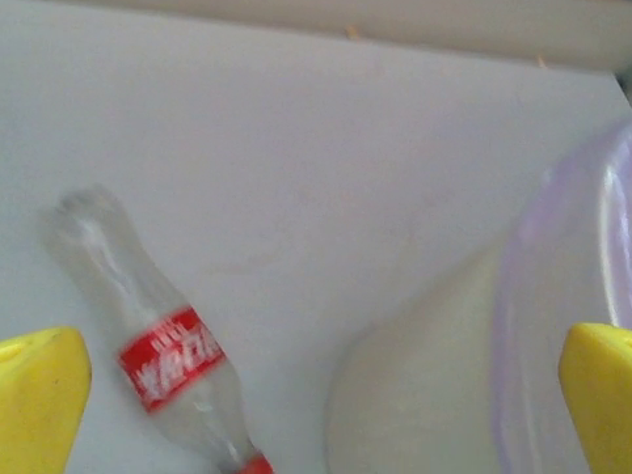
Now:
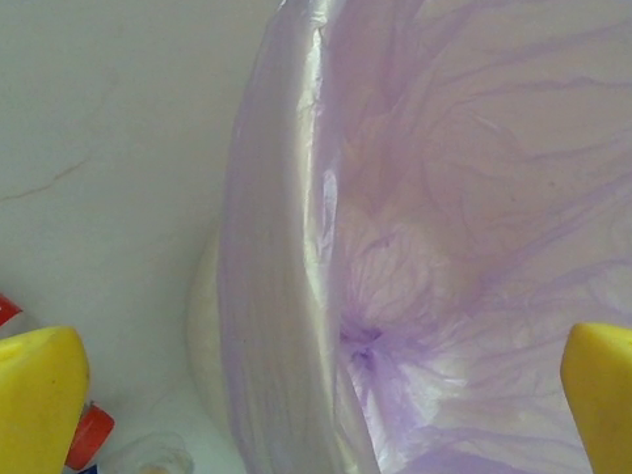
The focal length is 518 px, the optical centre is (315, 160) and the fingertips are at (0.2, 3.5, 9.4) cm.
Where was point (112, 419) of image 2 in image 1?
[271, 468]
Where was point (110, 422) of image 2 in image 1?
[271, 471]
